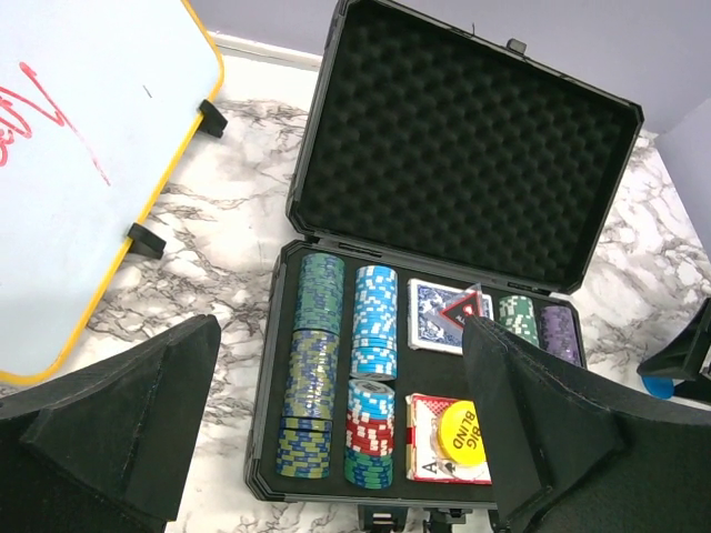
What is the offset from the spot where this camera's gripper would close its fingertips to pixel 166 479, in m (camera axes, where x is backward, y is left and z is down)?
(0.042, 0.041, 0.033)

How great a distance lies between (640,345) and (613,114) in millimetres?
310

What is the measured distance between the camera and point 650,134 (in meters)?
0.81

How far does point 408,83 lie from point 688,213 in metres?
0.67

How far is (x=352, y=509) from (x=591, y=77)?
695 millimetres

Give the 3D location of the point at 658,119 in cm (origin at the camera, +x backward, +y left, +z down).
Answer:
(-79.1, -54.9, -28.0)

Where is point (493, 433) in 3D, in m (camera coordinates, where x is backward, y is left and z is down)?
(-0.116, -0.036, 0.043)

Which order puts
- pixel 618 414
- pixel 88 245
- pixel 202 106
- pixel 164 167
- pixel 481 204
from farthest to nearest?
1. pixel 481 204
2. pixel 202 106
3. pixel 164 167
4. pixel 88 245
5. pixel 618 414

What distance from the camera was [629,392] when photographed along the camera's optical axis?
0.08m

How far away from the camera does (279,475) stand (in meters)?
0.31

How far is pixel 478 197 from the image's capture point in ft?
1.48

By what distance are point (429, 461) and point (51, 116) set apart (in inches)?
14.87

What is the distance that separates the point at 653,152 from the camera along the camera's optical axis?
78.7 cm

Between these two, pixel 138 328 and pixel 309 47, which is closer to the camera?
pixel 138 328

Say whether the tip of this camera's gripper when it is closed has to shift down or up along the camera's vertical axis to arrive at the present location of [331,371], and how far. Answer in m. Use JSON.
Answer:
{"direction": "down", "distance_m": 0.059}

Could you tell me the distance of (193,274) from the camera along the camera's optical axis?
396mm

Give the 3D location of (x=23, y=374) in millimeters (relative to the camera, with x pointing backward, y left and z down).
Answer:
(-294, 229, 70)

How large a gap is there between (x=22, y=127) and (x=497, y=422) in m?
0.34

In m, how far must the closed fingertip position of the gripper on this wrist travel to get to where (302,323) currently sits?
0.21

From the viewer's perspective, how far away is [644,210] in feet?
2.31

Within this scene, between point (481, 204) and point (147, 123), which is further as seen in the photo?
point (481, 204)

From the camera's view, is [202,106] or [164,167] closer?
[164,167]

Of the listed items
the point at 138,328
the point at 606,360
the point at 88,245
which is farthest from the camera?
the point at 606,360

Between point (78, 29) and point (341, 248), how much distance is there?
0.26 metres

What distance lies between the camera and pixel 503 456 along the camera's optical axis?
108 millimetres

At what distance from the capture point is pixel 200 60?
42.0cm

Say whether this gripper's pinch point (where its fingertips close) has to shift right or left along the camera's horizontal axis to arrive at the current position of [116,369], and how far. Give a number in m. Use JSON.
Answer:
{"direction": "left", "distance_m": 0.046}
